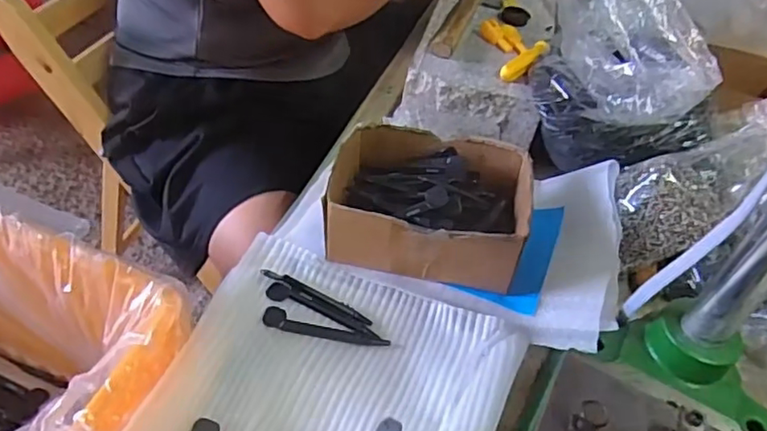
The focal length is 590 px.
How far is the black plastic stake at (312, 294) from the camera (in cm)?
47.7
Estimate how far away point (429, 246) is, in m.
0.480
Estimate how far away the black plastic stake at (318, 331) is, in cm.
46.0
